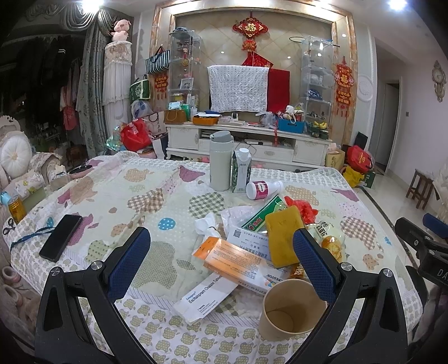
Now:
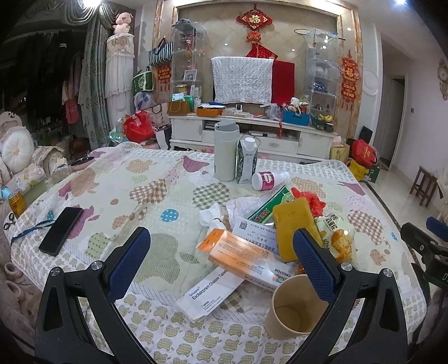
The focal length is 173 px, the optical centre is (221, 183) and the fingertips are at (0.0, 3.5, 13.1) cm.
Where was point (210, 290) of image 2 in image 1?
[205, 294]
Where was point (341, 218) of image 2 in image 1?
[331, 225]
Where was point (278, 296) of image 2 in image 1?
[268, 300]
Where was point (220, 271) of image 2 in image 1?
[215, 276]
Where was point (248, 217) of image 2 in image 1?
[242, 226]
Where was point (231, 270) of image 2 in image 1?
[226, 276]
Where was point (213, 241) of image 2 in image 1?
[208, 249]
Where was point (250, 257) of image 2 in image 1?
[243, 263]
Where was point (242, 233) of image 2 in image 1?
[236, 241]
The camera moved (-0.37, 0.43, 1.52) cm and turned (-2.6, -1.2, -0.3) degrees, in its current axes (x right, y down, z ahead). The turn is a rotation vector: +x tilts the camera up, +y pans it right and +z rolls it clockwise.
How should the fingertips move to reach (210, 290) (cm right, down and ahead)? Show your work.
Same point in image 1: (205, 294)
Lens distortion: too large to triangulate
Depth by eye ≈ 20.1 cm
Right of the camera ≈ -1.5 cm
Down from the camera ≈ 14.4 cm
From the fingertips = (right, down, depth) - fingertips = (-1.5, 14.4, 20.1) - (0.0, 3.5, 13.1) = (-1.5, 10.9, 7.0) cm
Would the fingertips close on that exact spot? no
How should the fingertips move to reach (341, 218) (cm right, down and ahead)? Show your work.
Same point in image 1: (331, 225)
Lens distortion: too large to triangulate
Depth by eye ≈ 22.3 cm
Right of the camera ≈ 19.0 cm
Down from the camera ≈ 5.6 cm
From the fingertips = (right, down, depth) - fingertips = (19.0, 5.6, 22.3) - (0.0, 3.5, 13.1) = (19.0, 2.1, 9.2) cm
Would the fingertips close on that exact spot? no
